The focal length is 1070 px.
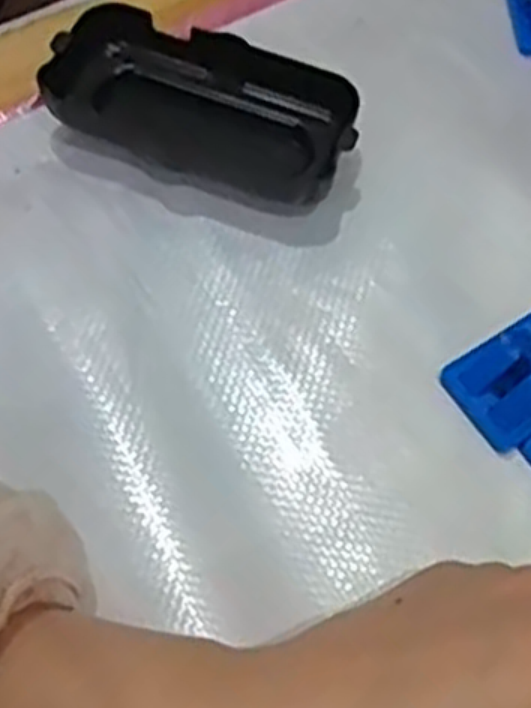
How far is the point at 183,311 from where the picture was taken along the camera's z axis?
1.175 feet

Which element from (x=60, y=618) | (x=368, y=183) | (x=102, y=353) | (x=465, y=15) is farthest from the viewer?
(x=465, y=15)

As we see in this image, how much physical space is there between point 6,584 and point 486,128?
0.251 metres

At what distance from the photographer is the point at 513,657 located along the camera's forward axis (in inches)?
9.62

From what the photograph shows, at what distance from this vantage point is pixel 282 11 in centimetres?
42.4

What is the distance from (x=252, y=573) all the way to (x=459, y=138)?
7.27 inches

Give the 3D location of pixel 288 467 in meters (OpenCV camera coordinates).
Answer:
(0.007, 0.036, 0.338)

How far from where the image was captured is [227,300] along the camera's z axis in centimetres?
36.1

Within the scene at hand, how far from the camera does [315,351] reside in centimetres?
35.8

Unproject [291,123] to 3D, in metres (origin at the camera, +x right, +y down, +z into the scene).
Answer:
(0.010, -0.085, 0.389)

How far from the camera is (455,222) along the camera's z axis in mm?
384

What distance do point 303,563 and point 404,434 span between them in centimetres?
5.6

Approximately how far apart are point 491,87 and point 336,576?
20.5 cm

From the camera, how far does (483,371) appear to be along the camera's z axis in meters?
0.346

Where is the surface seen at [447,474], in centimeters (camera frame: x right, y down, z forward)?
(5.8, 3.8, 34.0)

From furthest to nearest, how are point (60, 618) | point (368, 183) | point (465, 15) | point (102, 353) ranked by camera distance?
point (465, 15), point (368, 183), point (102, 353), point (60, 618)

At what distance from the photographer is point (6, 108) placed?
0.404 metres

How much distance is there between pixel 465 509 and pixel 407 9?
21.0 centimetres

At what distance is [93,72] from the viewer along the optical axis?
39.3 centimetres

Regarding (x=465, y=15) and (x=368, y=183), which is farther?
(x=465, y=15)

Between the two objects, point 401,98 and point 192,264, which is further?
point 401,98

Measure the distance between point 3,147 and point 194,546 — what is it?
169mm
